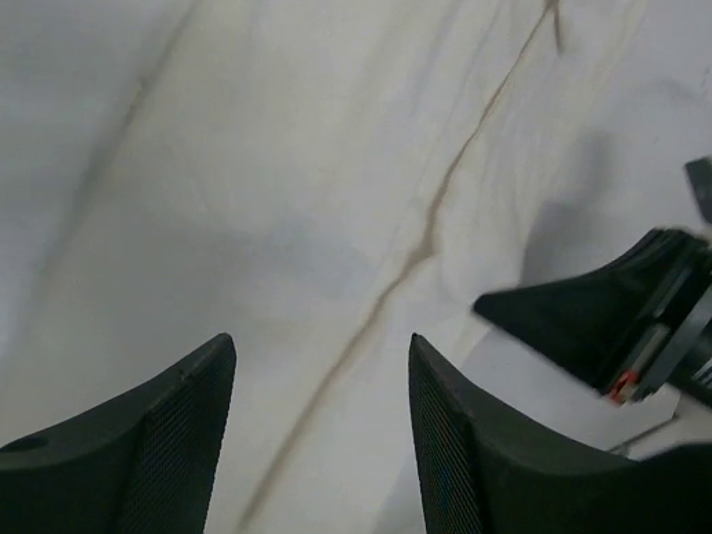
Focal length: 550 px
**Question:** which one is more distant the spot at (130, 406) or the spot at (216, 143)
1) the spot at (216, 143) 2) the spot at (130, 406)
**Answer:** 1

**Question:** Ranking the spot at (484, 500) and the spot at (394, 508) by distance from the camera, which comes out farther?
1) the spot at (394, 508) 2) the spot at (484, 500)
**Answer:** 1

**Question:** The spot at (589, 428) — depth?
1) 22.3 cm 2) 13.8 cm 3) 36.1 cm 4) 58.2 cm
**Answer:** 4

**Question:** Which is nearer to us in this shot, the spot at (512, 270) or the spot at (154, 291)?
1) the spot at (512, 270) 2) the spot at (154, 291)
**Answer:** 2

